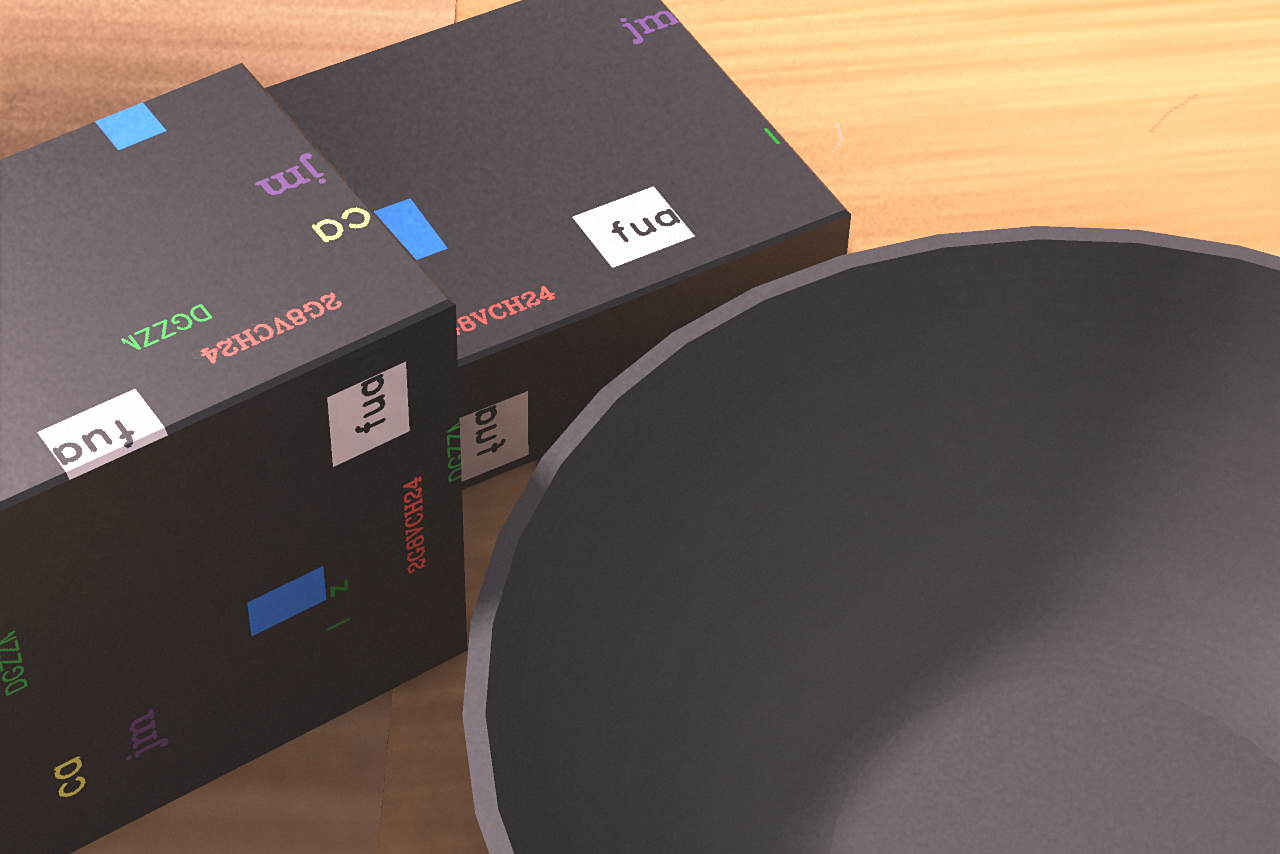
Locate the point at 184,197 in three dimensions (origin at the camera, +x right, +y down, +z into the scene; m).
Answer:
(-0.064, -0.032, 0.402)

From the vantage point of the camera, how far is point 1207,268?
1.447ft

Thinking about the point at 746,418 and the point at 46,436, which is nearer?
the point at 46,436

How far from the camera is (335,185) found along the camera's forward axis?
1.327ft

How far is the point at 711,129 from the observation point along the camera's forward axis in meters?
0.485

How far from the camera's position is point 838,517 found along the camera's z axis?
0.444 meters

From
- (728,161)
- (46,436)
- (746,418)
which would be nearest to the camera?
(46,436)

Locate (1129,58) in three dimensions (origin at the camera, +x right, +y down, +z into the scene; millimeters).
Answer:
(94, -70, 548)

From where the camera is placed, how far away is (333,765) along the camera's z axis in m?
0.433

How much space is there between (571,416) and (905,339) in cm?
6.0

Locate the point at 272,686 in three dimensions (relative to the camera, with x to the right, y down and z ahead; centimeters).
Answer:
(-5.4, 3.8, 42.3)

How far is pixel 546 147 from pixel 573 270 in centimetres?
3.0

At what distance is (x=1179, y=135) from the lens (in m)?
0.534

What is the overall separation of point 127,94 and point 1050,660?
0.207 m

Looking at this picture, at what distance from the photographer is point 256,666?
1.369ft

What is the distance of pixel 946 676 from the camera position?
1.449 ft

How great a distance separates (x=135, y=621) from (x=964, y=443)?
13.4cm

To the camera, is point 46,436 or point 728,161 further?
point 728,161

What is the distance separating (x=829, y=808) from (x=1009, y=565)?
0.052 metres

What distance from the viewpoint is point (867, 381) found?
0.443 m

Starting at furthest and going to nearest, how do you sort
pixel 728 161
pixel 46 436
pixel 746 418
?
pixel 728 161
pixel 746 418
pixel 46 436

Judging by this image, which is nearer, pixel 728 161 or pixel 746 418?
pixel 746 418

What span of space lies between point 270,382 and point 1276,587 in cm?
16.4
